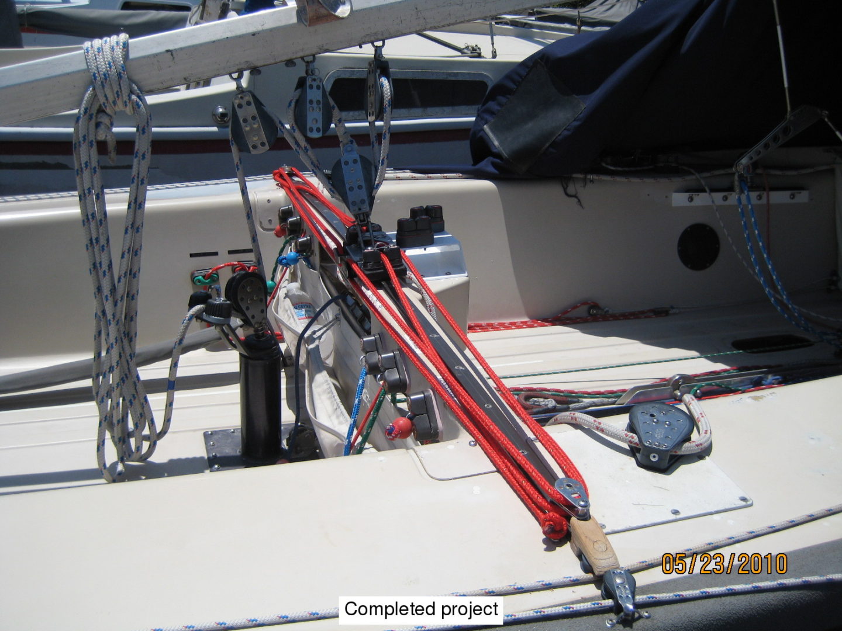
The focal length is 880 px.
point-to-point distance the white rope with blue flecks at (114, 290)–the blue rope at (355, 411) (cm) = 47
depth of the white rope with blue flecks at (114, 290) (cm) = 150
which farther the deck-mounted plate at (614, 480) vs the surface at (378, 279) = surface at (378, 279)
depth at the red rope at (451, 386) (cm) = 138
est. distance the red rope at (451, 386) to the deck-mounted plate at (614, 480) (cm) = 29
